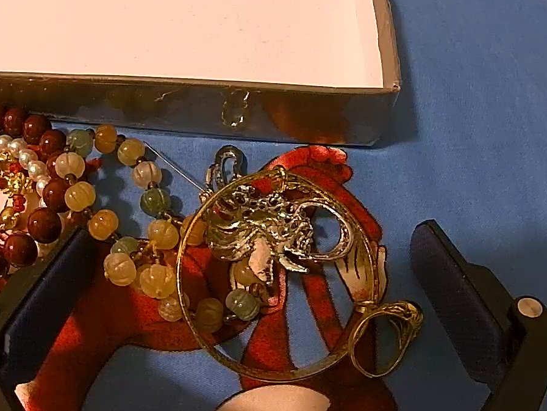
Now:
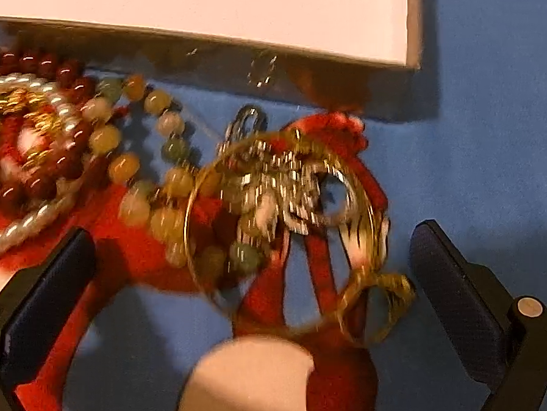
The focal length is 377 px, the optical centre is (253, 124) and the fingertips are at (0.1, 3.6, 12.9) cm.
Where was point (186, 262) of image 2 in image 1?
[181, 315]
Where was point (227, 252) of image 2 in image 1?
[224, 302]
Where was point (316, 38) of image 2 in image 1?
[286, 71]
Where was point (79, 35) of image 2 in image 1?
[41, 86]
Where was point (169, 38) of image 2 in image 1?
[135, 84]
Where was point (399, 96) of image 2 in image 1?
[377, 121]
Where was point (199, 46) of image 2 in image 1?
[166, 89]
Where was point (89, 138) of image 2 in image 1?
[64, 196]
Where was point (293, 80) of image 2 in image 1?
[268, 117]
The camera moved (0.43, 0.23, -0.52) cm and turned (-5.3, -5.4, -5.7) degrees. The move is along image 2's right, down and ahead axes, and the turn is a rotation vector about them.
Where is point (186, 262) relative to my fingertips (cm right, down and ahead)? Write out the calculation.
In image 1: (181, 315)
Lens distortion: too large to triangulate
Depth by eye ≈ 10.6 cm
Right of the camera ≈ -2.0 cm
Down from the camera ≈ 4.1 cm
Offset = (right, down, depth) - fingertips = (-2.0, 4.1, 10.6) - (0.1, 3.6, 12.9) = (-2.1, 0.5, -2.3) cm
Would closing now pinch that exact spot? maybe
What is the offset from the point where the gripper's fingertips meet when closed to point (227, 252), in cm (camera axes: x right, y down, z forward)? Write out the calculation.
In image 1: (224, 302)
Lens distortion: too large to triangulate
Depth by eye ≈ 11.0 cm
Right of the camera ≈ -0.8 cm
Down from the camera ≈ 3.9 cm
Offset = (right, down, depth) - fingertips = (-0.8, 3.9, 11.0) - (0.1, 3.6, 12.9) = (-0.9, 0.3, -1.9) cm
Would closing now pinch that exact spot? yes
